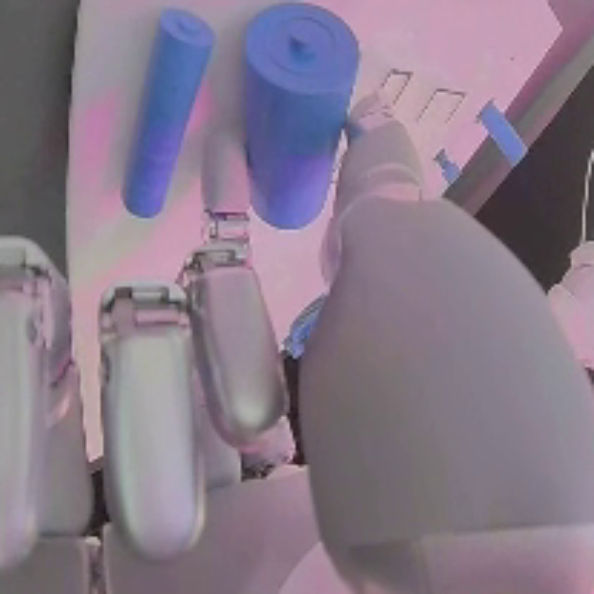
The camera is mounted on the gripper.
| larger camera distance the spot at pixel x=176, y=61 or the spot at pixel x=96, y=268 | spot at pixel x=96, y=268 |
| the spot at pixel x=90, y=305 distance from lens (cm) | 15.1 |
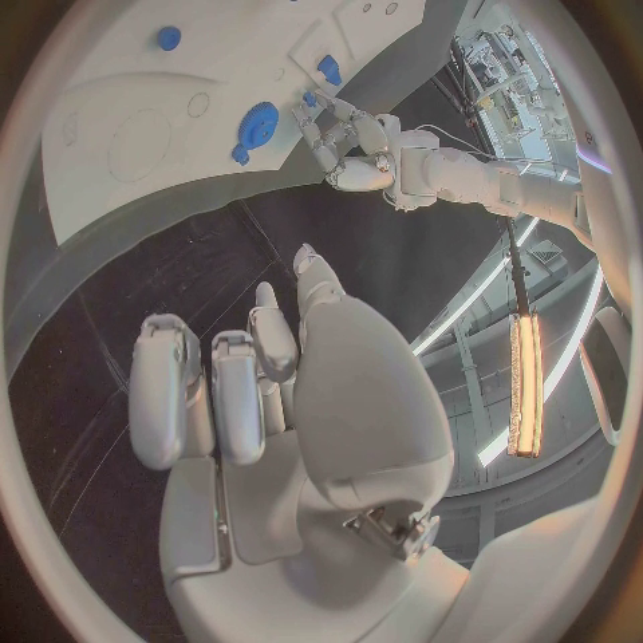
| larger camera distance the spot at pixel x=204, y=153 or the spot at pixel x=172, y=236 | spot at pixel x=172, y=236 |
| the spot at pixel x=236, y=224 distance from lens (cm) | 71.7 |
